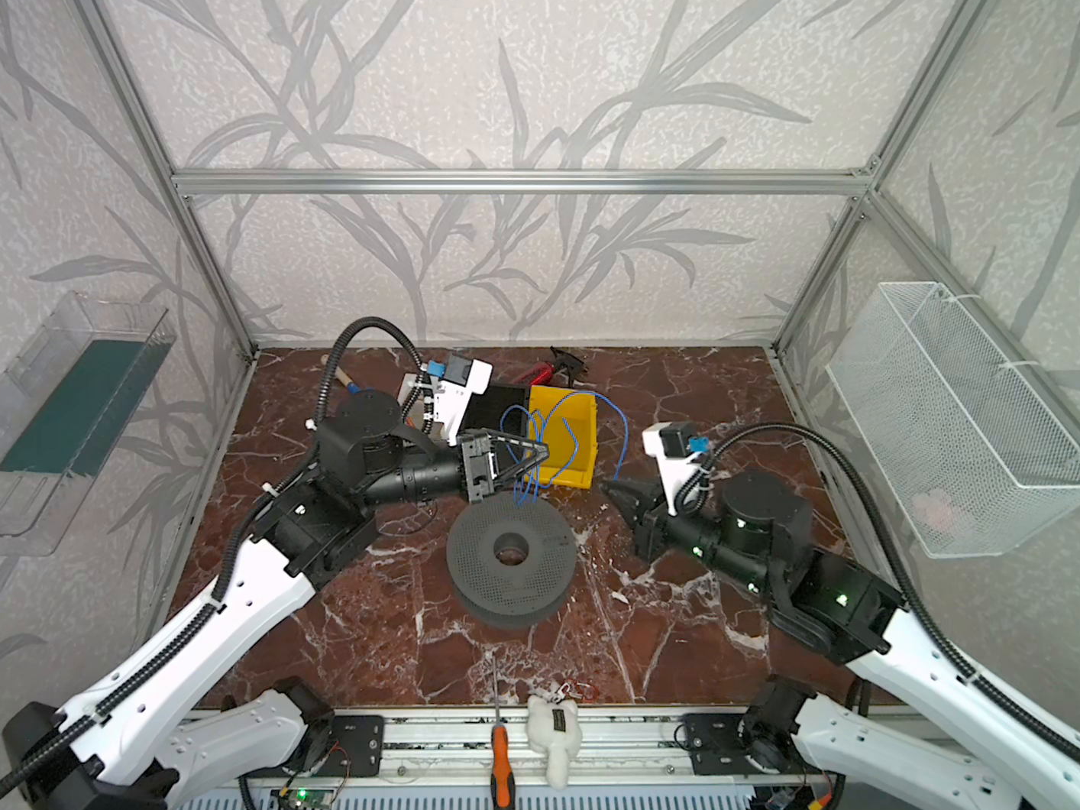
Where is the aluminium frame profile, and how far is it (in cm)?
(187, 183), 95.7 cm
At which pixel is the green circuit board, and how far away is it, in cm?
(299, 803), 72.1 cm
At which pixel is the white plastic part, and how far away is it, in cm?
(554, 727), 73.5 cm
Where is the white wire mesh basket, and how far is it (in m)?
(981, 453), 0.633 m
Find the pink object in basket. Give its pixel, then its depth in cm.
(929, 507), 74.9 cm
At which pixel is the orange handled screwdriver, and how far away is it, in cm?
(502, 784), 69.7 cm
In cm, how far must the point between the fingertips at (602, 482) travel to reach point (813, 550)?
22.7
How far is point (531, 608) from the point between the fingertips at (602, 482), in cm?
25.4
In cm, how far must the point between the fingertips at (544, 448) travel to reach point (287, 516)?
26.2
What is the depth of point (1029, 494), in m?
0.60
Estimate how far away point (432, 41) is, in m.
0.82
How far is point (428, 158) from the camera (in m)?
0.96
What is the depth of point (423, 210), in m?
1.03
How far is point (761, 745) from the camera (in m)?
0.66
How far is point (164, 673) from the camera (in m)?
0.41
